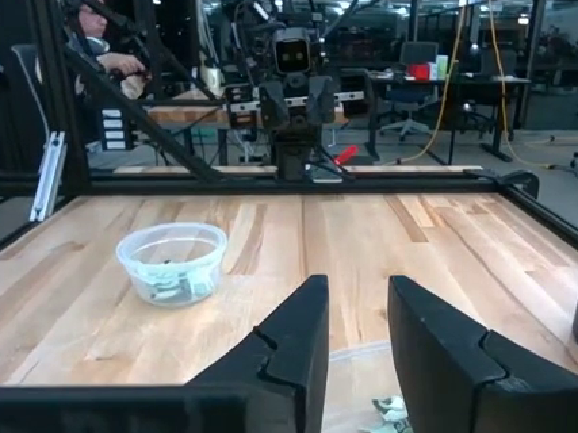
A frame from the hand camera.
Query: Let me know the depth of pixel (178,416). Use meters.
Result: 0.036 m, roughly.
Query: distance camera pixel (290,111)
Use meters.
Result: It's roughly 0.574 m from the lens.
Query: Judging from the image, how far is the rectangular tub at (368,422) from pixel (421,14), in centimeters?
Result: My estimate is 419.8 cm.
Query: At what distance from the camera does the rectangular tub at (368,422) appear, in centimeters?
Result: Maybe 29.5 cm.
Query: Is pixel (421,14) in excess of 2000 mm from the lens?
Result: yep
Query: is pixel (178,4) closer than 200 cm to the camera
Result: nope
